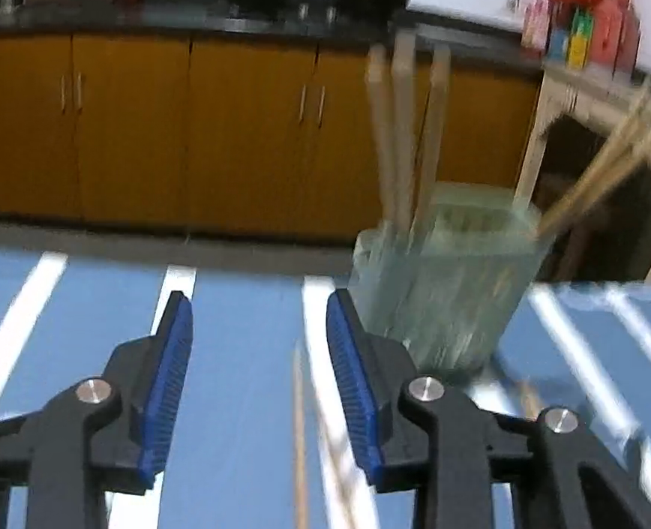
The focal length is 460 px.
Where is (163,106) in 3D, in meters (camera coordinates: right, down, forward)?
(-0.494, -0.480, 1.287)

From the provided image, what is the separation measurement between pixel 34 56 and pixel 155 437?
4.938 ft

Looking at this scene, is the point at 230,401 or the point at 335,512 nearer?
the point at 335,512

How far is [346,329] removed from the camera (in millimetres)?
109

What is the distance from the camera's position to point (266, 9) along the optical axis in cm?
136.4

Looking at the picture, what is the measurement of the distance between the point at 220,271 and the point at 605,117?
4.148 feet

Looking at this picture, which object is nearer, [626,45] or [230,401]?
[230,401]

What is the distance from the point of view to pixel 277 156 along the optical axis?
144.2cm

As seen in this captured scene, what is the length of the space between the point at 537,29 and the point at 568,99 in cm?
77.1

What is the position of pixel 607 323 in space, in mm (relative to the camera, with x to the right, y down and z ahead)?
(334, 82, 470)

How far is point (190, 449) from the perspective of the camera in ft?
0.93

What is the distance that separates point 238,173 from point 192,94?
11.86 inches

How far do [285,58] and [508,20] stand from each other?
1217 millimetres

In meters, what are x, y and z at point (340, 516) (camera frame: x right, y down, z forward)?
(0.014, 0.160, 0.261)

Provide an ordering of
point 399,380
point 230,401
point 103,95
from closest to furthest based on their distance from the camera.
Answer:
point 399,380, point 230,401, point 103,95

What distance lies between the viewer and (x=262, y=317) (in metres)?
0.40

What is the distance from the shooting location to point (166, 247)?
153.3cm

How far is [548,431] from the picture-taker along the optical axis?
0.243ft

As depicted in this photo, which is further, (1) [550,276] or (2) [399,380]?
(1) [550,276]

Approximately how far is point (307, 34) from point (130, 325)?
1127mm

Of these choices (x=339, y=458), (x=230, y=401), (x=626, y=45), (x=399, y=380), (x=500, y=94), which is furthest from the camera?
(x=626, y=45)

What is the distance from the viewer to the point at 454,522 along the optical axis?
0.06 m

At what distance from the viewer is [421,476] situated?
7.5 cm
